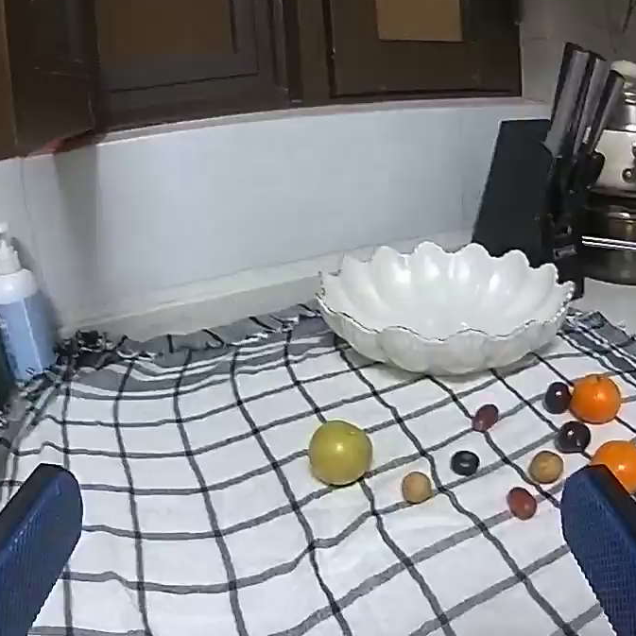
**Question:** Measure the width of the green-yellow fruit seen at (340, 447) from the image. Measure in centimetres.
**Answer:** 4.6 cm

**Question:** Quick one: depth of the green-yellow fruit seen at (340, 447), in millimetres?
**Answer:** 415 mm

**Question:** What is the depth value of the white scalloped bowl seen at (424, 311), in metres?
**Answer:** 0.701 m

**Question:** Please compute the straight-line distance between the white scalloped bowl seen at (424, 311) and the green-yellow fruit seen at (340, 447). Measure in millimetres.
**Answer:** 322 mm

